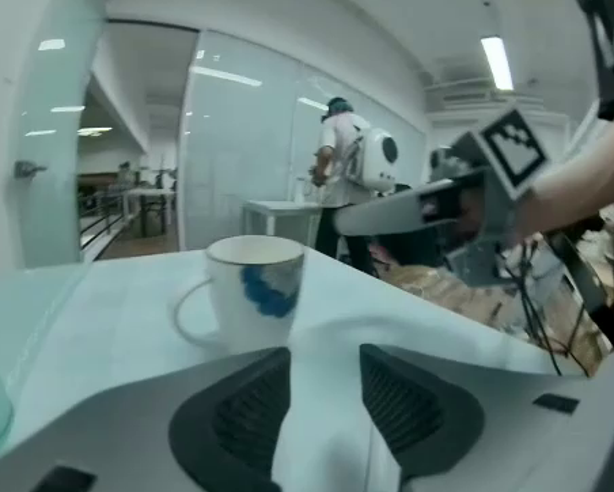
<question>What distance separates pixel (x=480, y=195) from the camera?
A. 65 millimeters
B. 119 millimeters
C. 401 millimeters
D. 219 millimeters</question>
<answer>B</answer>
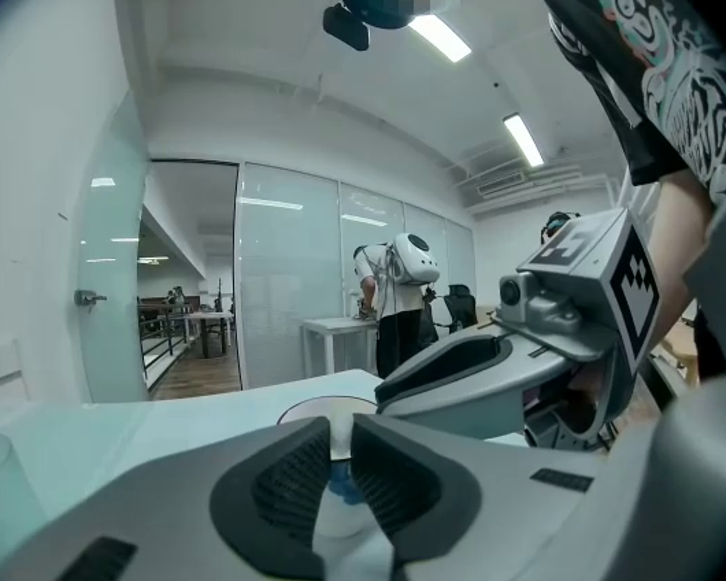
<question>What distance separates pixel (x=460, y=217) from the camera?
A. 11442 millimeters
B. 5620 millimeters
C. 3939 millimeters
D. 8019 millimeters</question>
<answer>C</answer>
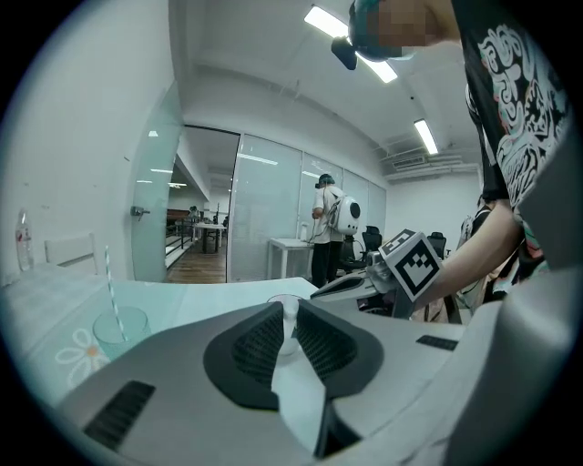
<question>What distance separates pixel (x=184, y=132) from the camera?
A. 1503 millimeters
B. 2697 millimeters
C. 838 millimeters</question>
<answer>A</answer>
